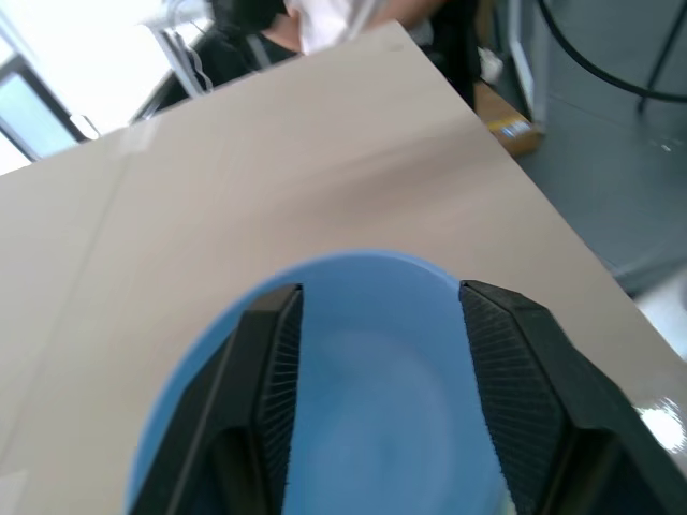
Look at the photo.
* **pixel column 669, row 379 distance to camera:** 18.4 centimetres
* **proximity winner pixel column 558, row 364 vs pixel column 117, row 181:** pixel column 558, row 364
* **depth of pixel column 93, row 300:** 36.5 centimetres
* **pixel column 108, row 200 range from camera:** 48.1 centimetres
